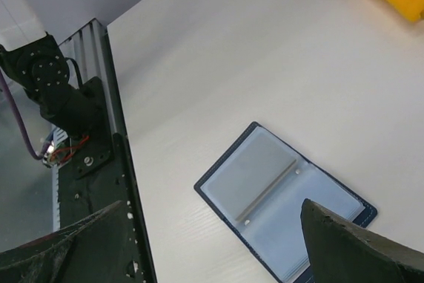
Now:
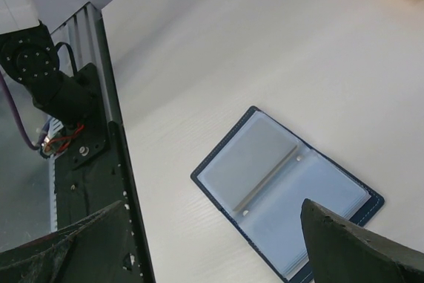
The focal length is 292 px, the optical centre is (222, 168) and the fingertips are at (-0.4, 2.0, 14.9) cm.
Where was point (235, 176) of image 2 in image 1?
[237, 187]
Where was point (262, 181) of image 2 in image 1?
[262, 192]
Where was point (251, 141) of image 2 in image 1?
[253, 155]
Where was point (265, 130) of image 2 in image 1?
[266, 144]
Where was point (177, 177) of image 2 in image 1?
[181, 188]
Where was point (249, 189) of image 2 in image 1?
[250, 200]
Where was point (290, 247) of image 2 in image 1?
[290, 254]
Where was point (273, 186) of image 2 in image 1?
[274, 197]
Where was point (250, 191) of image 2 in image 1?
[251, 201]
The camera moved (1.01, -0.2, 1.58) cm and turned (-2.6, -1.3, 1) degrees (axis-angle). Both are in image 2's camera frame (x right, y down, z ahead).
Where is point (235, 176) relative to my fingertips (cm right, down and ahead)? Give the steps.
Match in image 1: (237, 187)
Lens distortion: small
Corrected for the turn = (237, 187) rotated by (2.6, 1.3, -1) degrees = (244, 173)
Disparity in x = 244 - 235 = 9 px, too small to triangulate
Estimated depth ≈ 28.8 cm
Right of the camera = (x - centre x) × depth / focal length = (235 - 222) × 28.8 / 292 = 1.3 cm
Down from the camera = (y - centre y) × depth / focal length = (176 - 168) × 28.8 / 292 = 0.8 cm
From the fingertips = (right, down, depth) - fingertips = (1.3, 0.8, 28.8) - (-0.4, 2.0, 14.9) = (1.7, -1.2, 13.9) cm
Would the fingertips close on that exact spot? no
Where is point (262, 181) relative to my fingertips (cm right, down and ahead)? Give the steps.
Match in image 1: (262, 192)
Lens distortion: small
Corrected for the turn = (262, 192) rotated by (2.6, 1.3, -1) degrees = (269, 178)
Disparity in x = 269 - 262 = 7 px, too small to triangulate
Estimated depth ≈ 27.2 cm
Right of the camera = (x - centre x) × depth / focal length = (262 - 222) × 27.2 / 292 = 3.7 cm
Down from the camera = (y - centre y) × depth / focal length = (181 - 168) × 27.2 / 292 = 1.2 cm
From the fingertips = (right, down, depth) - fingertips = (3.7, 1.2, 27.2) - (-0.4, 2.0, 14.9) = (4.1, -0.8, 12.3) cm
Would the fingertips close on that exact spot? no
